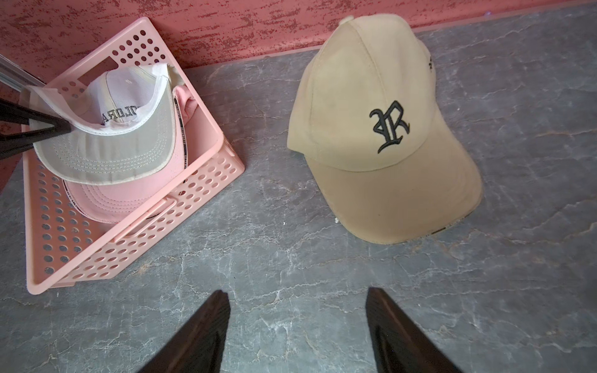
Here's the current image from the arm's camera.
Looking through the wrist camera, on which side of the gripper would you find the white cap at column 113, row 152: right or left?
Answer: left
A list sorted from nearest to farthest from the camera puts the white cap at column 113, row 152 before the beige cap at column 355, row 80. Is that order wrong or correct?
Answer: wrong
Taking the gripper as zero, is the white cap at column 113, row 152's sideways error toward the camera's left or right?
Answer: left
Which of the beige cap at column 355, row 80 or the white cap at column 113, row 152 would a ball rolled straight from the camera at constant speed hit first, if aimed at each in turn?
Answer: the beige cap
